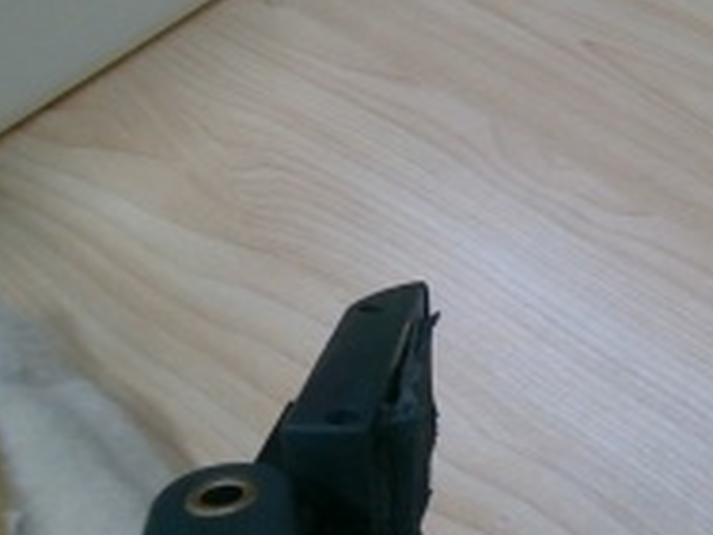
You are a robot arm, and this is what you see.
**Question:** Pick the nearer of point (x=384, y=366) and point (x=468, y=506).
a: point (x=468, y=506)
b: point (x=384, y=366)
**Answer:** b

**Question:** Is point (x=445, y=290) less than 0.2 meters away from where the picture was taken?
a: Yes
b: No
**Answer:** b

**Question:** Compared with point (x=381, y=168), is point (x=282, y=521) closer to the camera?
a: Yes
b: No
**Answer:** a

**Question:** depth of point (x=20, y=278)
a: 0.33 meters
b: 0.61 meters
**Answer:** a

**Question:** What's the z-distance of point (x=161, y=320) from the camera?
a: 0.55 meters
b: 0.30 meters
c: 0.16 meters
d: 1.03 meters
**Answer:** b

